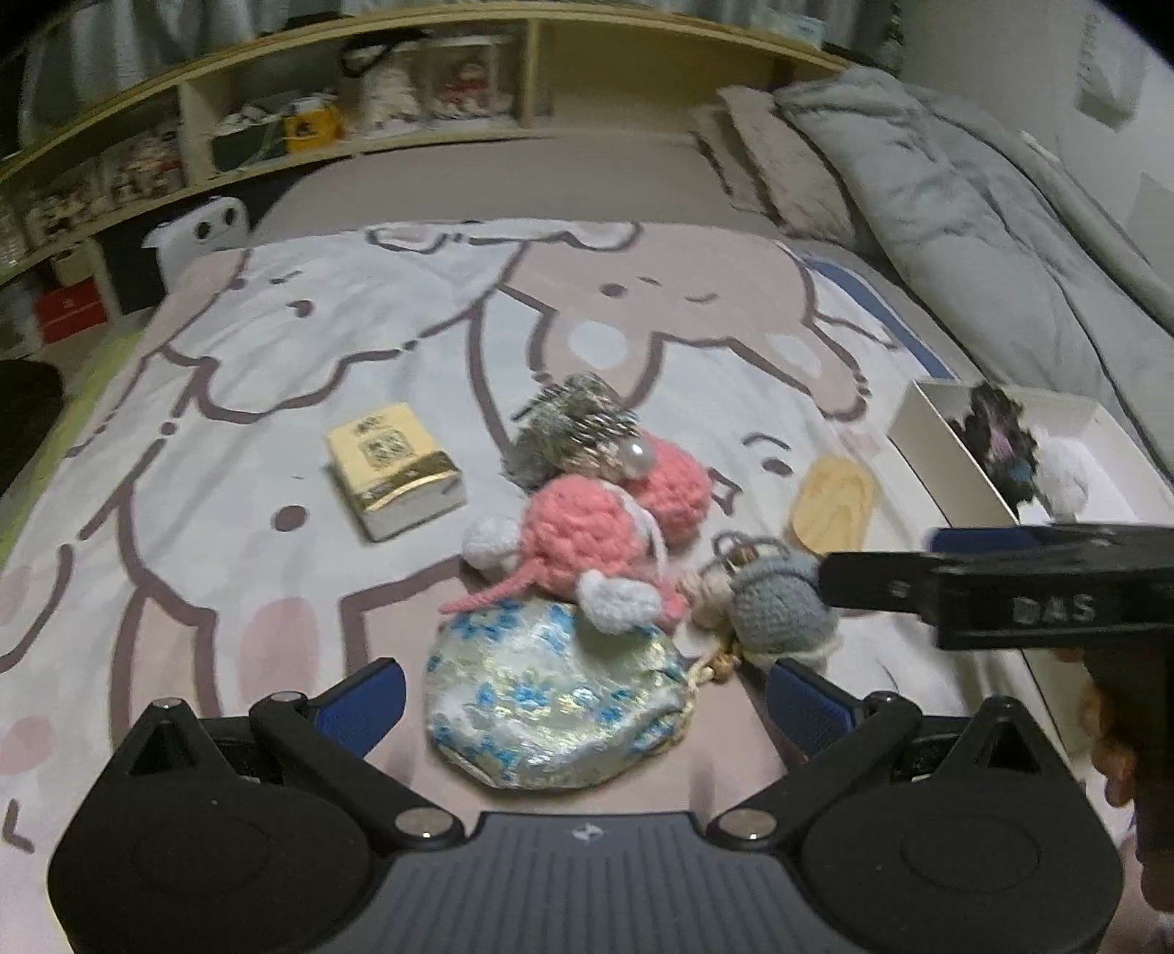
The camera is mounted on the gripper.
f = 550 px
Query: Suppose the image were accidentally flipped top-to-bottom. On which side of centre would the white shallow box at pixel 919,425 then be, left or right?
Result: right
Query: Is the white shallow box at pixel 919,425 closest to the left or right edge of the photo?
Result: right
